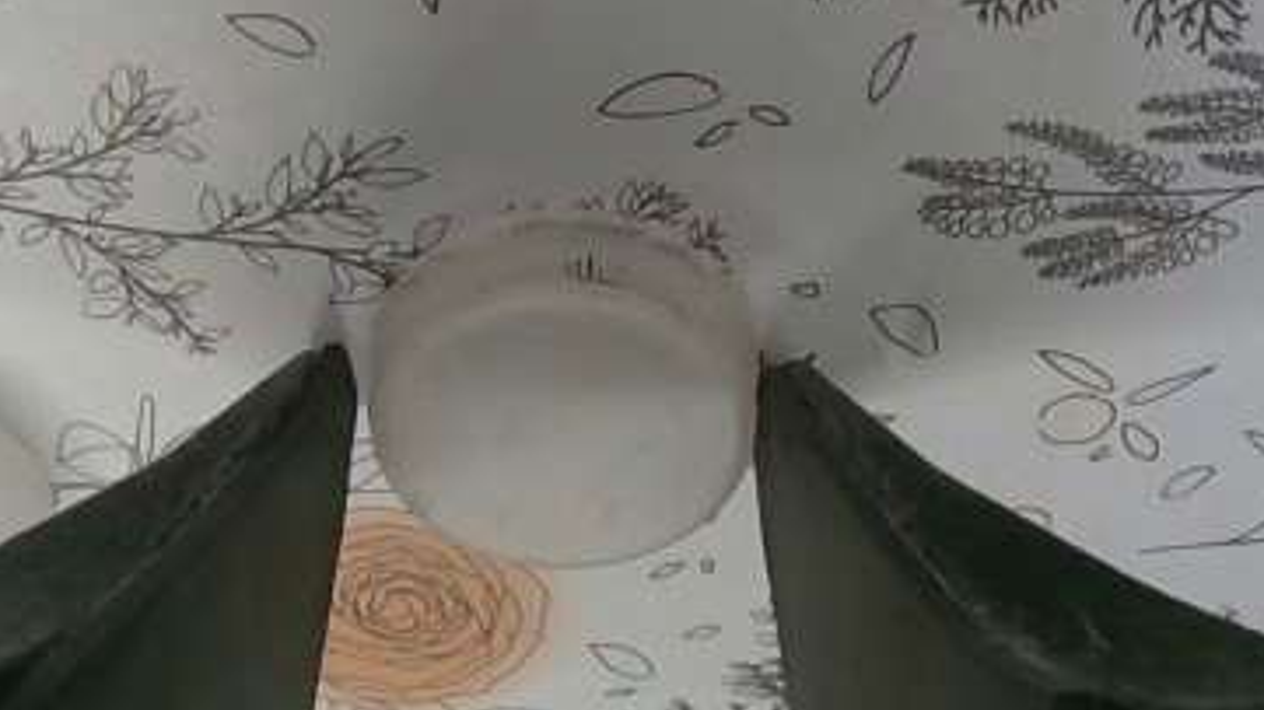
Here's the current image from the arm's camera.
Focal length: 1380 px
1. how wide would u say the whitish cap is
approximately 3.8 centimeters
